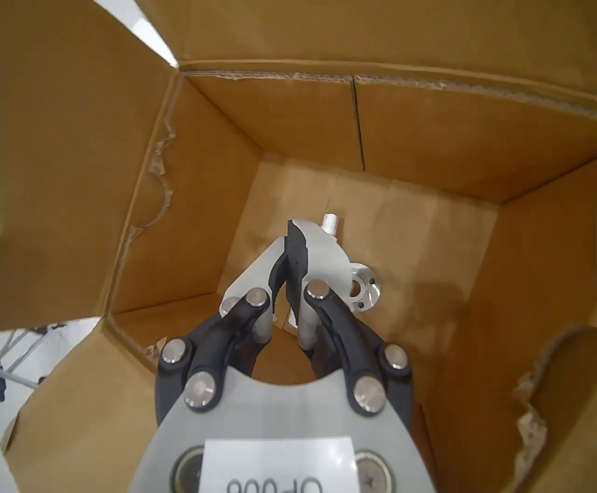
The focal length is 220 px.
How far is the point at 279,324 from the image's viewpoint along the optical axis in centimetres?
29.1

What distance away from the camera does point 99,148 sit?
0.152 metres

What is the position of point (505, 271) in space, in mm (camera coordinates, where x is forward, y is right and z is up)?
(167, 176, -28)

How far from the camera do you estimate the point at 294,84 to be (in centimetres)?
15.0

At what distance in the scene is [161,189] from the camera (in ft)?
0.667

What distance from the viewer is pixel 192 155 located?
0.220 meters

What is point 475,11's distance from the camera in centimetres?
7.4

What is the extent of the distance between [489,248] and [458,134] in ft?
0.455

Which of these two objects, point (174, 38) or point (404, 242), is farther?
point (404, 242)

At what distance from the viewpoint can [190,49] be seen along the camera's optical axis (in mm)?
159

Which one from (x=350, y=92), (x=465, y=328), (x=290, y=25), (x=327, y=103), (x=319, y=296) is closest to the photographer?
(x=319, y=296)

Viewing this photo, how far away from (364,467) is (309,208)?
259 millimetres

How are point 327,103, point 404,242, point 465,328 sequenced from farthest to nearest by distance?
point 404,242, point 465,328, point 327,103

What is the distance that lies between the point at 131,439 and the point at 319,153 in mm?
293

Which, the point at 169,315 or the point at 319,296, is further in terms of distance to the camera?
the point at 169,315

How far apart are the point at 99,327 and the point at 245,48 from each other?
0.244 metres

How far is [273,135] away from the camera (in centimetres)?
25.0

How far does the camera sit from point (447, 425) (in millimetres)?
164

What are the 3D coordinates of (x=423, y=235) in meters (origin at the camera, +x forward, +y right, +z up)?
(0.236, 0.145, 0.002)

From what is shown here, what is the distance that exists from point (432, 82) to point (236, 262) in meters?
0.287

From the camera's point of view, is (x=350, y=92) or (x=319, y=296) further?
(x=350, y=92)

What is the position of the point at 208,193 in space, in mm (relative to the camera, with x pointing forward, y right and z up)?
(255, -92, 50)

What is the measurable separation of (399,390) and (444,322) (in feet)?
0.699
